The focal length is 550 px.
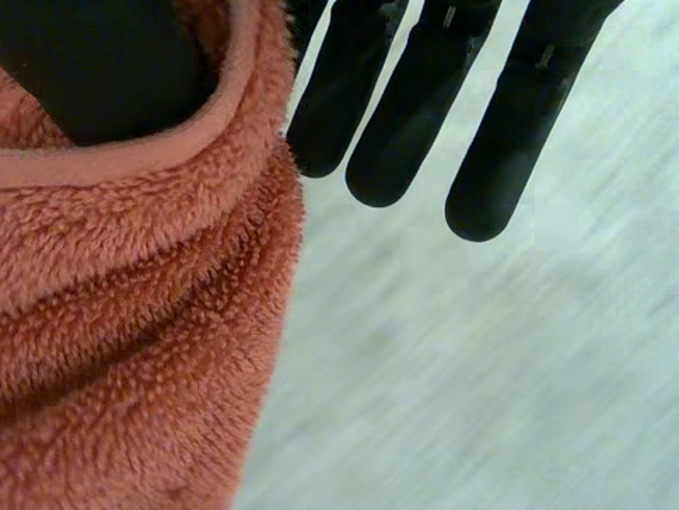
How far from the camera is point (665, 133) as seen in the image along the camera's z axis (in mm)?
570

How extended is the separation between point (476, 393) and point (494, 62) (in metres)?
0.347

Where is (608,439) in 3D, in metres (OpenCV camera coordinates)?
(0.233, 0.160, 0.502)

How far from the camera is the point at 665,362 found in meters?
0.517

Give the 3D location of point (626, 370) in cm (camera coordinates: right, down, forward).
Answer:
(25.7, 10.3, 51.6)

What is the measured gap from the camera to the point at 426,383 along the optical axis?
0.518m

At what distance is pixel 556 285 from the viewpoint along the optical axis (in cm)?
53.7

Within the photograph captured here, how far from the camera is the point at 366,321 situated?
53.6cm

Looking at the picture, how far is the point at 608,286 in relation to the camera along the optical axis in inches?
21.07

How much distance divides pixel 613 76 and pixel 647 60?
1.58 inches

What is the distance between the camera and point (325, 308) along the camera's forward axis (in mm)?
540

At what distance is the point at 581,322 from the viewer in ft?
1.732

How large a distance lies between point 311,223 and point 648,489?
377 millimetres

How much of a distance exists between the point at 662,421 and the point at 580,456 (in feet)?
0.260

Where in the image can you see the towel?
(46, 355)
